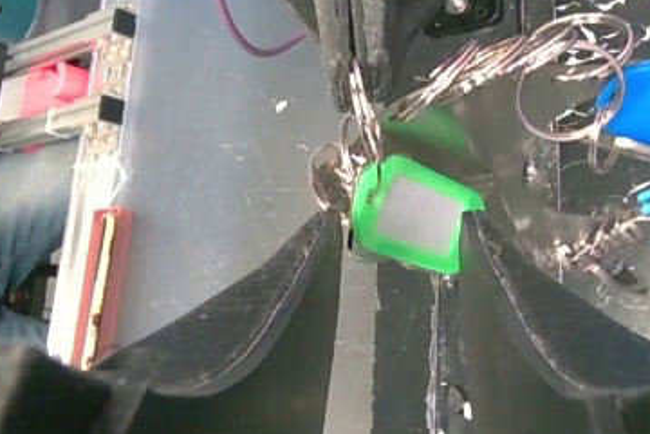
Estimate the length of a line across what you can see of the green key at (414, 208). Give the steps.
True size ~ 2.0 cm
Opposite edges: (394, 259), (430, 168)
Size in the image = sqrt((430 - 394)**2 + (259 - 168)**2) = 98 px
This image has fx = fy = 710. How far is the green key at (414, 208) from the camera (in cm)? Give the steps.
Distance = focal length * true size / size in the image = 710 * 2.0 / 98 = 14.5 cm
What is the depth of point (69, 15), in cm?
217.1
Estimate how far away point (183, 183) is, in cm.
72.6
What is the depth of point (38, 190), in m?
0.932
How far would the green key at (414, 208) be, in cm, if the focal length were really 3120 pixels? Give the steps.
Distance = focal length * true size / size in the image = 3120 * 2.0 / 98 = 63.7 cm
